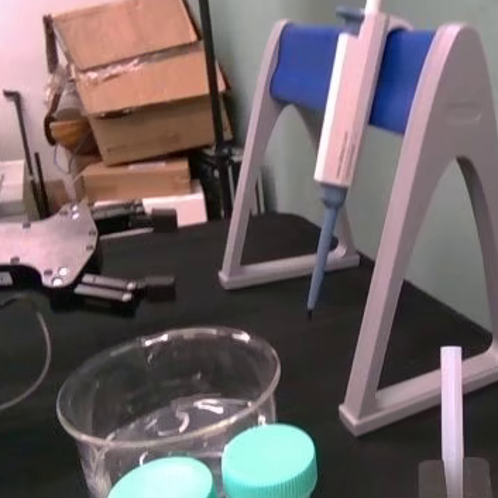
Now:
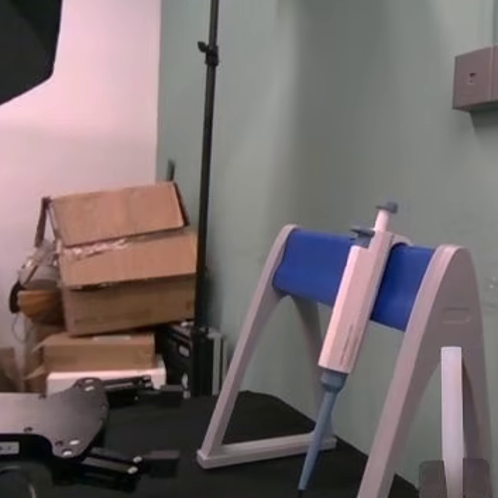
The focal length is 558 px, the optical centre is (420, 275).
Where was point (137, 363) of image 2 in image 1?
[175, 189]
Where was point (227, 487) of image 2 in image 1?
[243, 308]
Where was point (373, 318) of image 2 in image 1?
[371, 122]
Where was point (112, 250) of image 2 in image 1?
[127, 72]
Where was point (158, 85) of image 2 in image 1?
out of view
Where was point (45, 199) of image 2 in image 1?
[47, 18]
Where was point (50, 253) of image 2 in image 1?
[66, 79]
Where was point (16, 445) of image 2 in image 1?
[7, 275]
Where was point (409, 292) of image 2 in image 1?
[409, 89]
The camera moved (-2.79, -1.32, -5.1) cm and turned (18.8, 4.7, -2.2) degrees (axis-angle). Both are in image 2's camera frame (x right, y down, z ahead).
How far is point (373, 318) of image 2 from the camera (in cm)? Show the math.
In image 1: (371, 122)
Lens distortion: small
With the camera's turn undone = (371, 122) rotated by (-18.8, -4.7, 2.2) degrees = (329, 306)
Parallax in x = 329 - 373 = -44 px
Pixels from centre = 329 - 420 = -91 px
Depth = (focal length * move right - pixels from centre * move ahead) / parallax = (558 * (-2.79) - (-91) * (-5.1)) / (-44) = (-1556.82 - 464.1) / (-44) = -2020.92 / (-44) = 45.9 cm
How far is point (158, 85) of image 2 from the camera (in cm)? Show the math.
In image 1: out of view, so can't triangulate
Depth by eye ~ 247.6 cm
